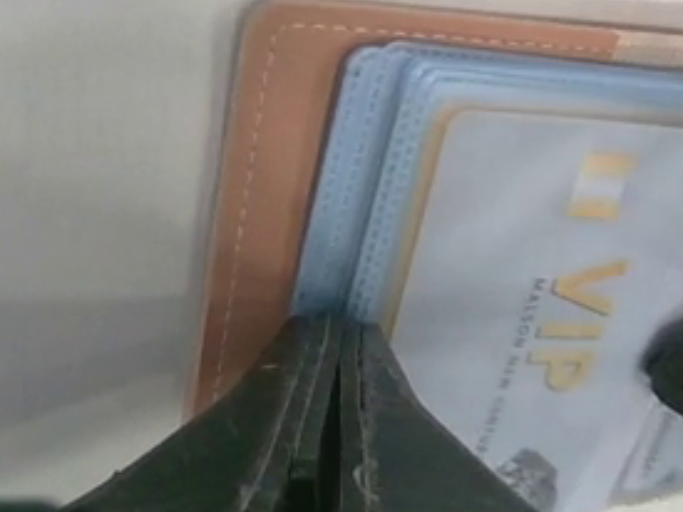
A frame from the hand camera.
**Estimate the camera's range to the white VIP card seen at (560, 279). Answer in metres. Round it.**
0.16 m

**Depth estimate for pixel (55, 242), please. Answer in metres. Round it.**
0.13 m

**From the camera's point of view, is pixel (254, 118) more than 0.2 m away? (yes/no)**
No

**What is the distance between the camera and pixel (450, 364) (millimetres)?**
161 mm

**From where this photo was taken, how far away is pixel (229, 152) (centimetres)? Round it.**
13 cm

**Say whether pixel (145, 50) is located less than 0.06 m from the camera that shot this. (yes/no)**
No

